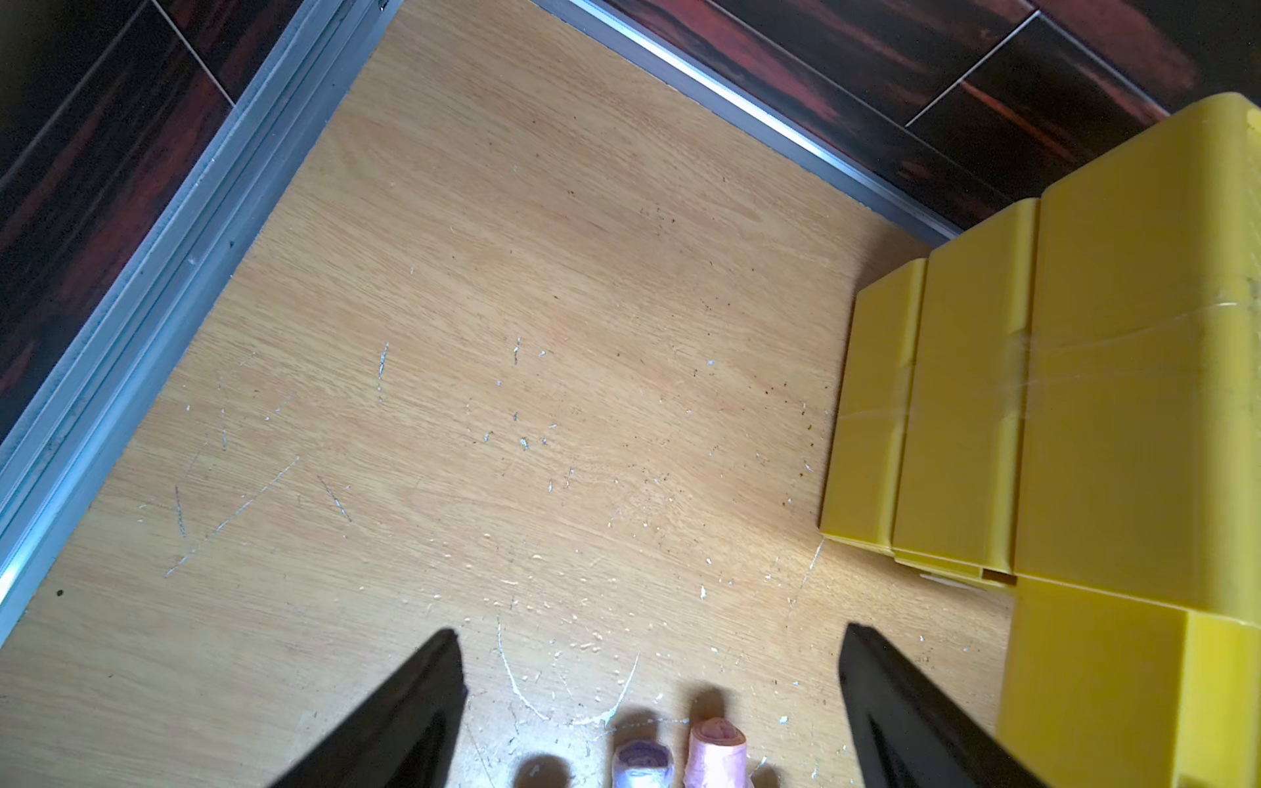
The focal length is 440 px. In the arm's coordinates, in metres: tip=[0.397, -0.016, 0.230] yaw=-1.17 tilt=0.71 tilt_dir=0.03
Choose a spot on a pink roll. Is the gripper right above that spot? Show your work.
Pink roll: pixel (716, 743)
Spot straight below the gripper: (550, 538)
Gap right in the image ≈ 0.105 m
Gap up in the image ≈ -0.119 m
Image right, in the arm's axes = (cos(yaw), sin(yaw)) = (cos(-1.17), sin(-1.17)) = (0.390, -0.921)
Image up, in the arm's axes = (-sin(yaw), cos(yaw)) = (0.921, 0.390)
Move = gap right × image right + gap up × image up = 0.105 × (0.390, -0.921) + (-0.119) × (0.921, 0.390) = (-0.069, -0.143) m
Target = tip + move = (0.397, -0.016) + (-0.069, -0.143) = (0.328, -0.159) m
Distance to move = √((-0.069)² + (-0.143)²) = 0.159 m
Lined up (within 0.02 m)? 0.159 ≥ 0.02, so no
